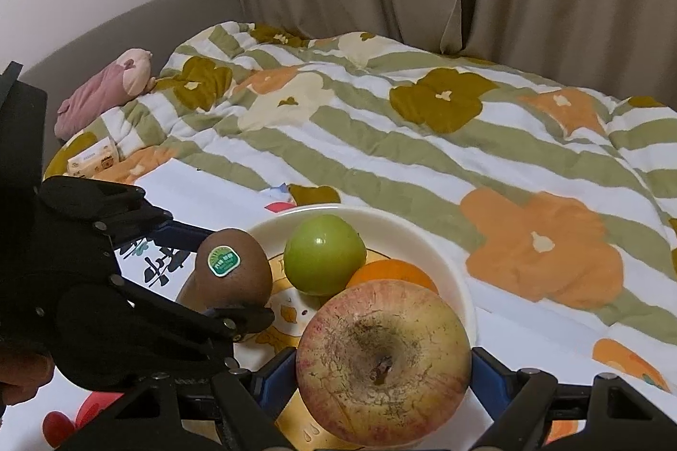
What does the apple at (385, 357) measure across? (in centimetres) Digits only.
6.2

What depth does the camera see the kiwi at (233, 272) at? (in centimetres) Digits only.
19.4

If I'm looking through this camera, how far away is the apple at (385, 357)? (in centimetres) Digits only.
11.5

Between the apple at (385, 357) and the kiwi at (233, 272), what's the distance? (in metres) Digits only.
0.120

